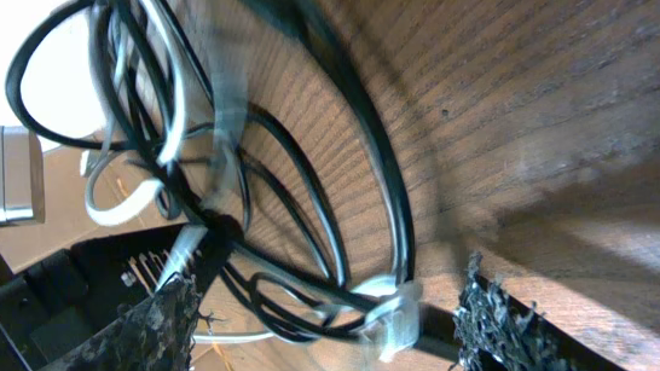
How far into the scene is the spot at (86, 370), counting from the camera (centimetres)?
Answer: The camera is 6.0 centimetres from the spot at (86, 370).
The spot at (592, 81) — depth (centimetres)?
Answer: It's 6.7 centimetres away.
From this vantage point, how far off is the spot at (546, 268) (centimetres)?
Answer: The camera is 9.4 centimetres from the spot at (546, 268).
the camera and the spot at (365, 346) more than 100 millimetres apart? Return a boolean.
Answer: true
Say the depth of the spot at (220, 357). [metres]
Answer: It's about 0.930 metres away.
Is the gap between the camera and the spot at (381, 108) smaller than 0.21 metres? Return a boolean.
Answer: true
